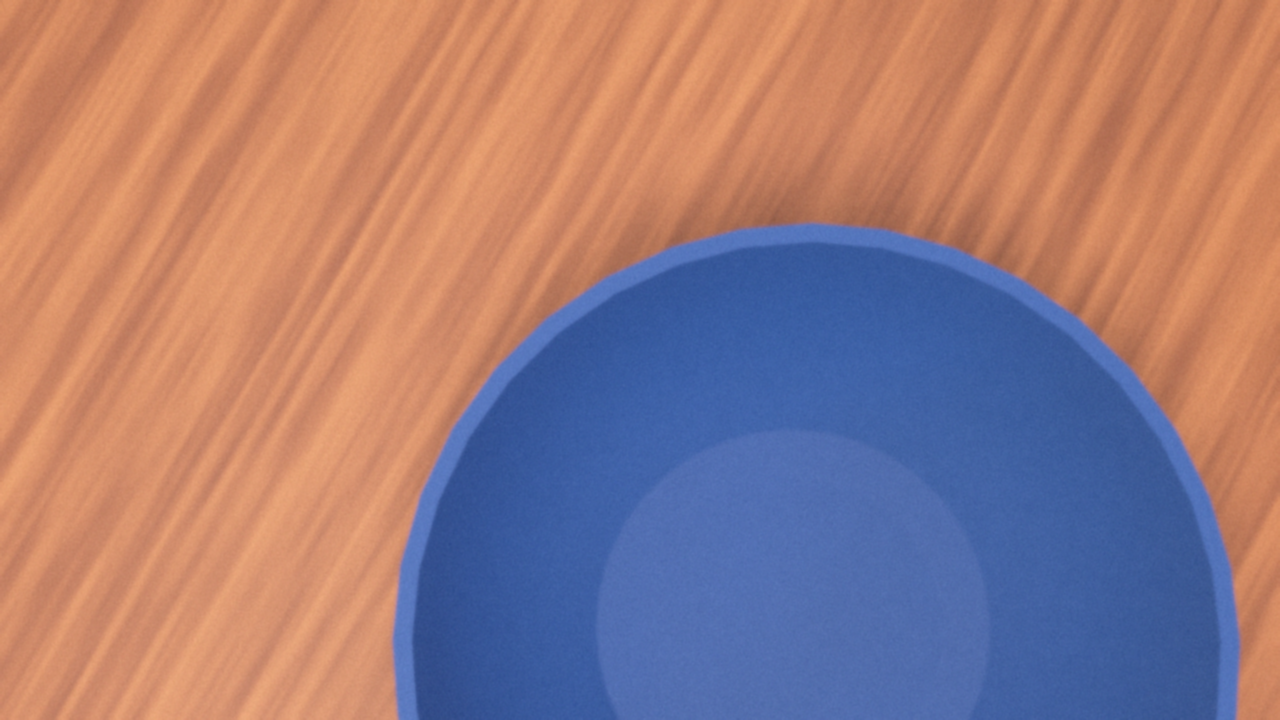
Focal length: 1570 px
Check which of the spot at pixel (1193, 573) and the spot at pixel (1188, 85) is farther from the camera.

The spot at pixel (1188, 85) is further.

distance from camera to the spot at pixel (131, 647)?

It's roughly 11.1 inches from the lens.

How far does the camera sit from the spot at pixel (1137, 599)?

Estimated at 10.2 inches.

